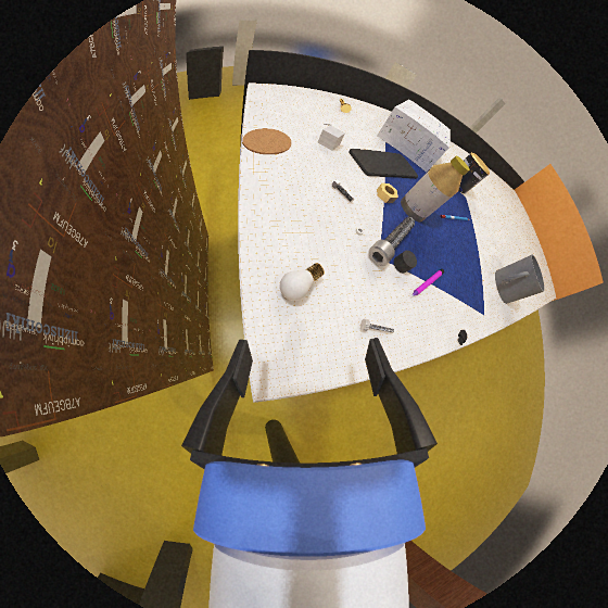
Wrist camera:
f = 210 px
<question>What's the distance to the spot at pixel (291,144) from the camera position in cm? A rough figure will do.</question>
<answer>30cm.</answer>
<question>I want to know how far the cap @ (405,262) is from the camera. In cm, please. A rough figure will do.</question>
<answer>26cm.</answer>
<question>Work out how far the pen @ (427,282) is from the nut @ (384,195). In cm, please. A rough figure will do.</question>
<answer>16cm.</answer>
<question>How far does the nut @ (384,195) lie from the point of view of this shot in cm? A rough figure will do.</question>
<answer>31cm.</answer>
